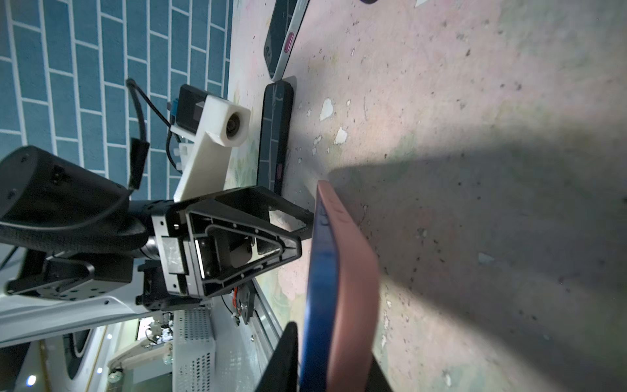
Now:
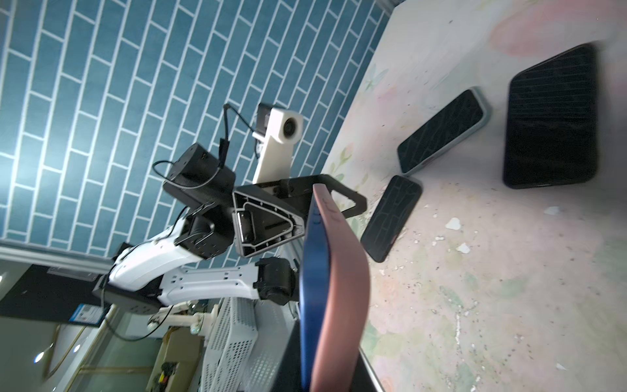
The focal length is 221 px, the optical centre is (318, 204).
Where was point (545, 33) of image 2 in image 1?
out of view
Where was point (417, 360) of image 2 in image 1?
hidden
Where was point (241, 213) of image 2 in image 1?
moved
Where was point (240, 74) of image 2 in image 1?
[47, 27]
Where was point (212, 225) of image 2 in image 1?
moved
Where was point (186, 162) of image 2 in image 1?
moved
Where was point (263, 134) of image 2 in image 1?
moved
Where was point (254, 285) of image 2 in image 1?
[138, 298]
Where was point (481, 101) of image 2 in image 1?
out of view
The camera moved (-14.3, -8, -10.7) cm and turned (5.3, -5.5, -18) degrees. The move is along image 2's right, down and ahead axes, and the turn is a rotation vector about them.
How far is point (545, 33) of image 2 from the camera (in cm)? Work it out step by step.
Match in image 1: out of view, so can't triangulate
Estimated depth ~ 29.0 cm
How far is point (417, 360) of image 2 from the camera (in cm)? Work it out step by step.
Match in image 1: hidden, so can't triangulate
Estimated depth ~ 30.1 cm
